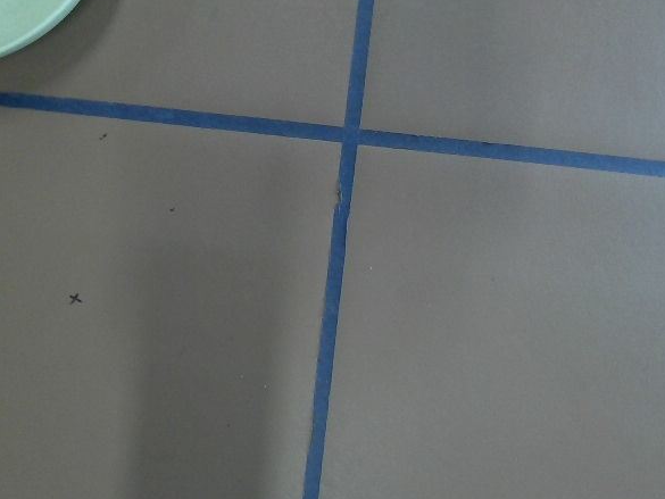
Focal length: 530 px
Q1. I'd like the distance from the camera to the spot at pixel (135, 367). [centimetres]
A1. 34.4 centimetres

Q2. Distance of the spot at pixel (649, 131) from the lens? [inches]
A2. 13.2 inches

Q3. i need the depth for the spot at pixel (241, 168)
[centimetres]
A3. 34.2 centimetres

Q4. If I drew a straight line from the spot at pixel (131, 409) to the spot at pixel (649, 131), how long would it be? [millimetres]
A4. 381 millimetres

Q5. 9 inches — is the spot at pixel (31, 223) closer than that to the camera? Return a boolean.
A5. false

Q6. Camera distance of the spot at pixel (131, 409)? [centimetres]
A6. 34.4 centimetres

